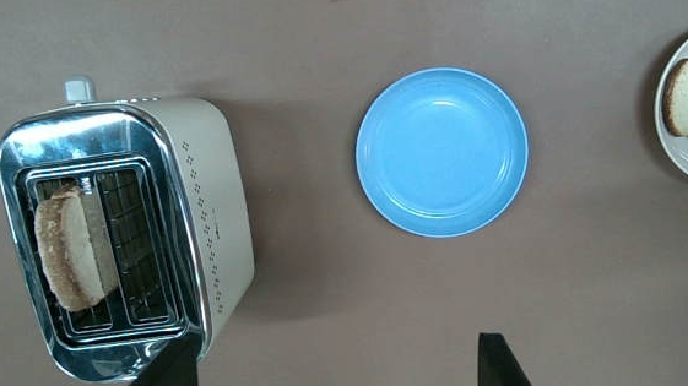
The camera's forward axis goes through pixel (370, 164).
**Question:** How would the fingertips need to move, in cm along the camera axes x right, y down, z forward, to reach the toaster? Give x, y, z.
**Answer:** -16.8, -6.7, 22.7

